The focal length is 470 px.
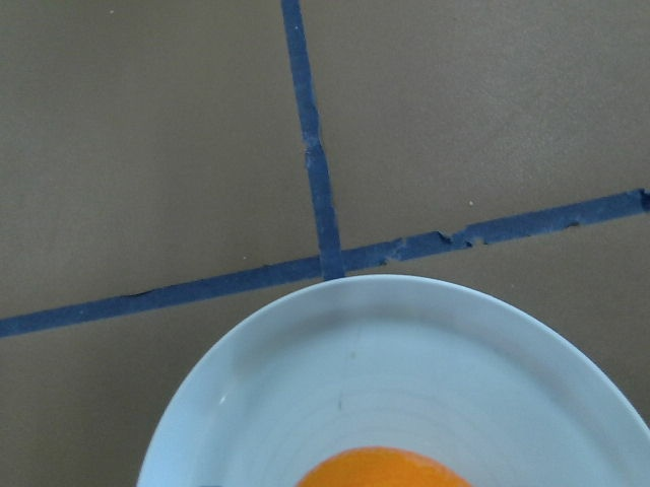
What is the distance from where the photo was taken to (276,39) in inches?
9.78

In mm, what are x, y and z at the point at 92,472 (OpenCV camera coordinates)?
(-102, 101, 205)

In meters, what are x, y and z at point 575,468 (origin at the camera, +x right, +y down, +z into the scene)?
(0.085, 0.077, 0.159)

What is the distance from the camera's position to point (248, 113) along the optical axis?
23.9 cm

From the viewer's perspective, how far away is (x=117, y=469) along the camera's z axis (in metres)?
0.203

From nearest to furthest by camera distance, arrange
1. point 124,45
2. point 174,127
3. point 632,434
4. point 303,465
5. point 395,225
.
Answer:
point 632,434 < point 303,465 < point 395,225 < point 174,127 < point 124,45

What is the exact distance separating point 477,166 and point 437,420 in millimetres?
105

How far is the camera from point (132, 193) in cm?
24.2

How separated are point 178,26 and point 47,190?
11.7 centimetres

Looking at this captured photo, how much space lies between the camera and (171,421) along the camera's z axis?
7.40 inches

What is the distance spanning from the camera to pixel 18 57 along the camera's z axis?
29.4 centimetres

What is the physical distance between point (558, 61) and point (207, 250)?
180 millimetres

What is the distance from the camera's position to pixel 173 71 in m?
0.259

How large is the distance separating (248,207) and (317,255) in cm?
4.3

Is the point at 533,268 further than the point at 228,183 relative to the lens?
No

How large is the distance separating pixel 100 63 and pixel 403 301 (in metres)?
0.227

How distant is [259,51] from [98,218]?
122mm

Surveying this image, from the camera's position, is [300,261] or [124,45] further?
[124,45]

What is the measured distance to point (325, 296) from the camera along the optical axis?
18.6 centimetres

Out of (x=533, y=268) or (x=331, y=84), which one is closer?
(x=533, y=268)

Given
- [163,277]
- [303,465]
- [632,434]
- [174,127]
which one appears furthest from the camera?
[174,127]

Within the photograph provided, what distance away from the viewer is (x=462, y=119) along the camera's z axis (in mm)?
210

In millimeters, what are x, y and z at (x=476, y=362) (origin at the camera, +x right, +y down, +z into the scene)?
(56, 45, 175)
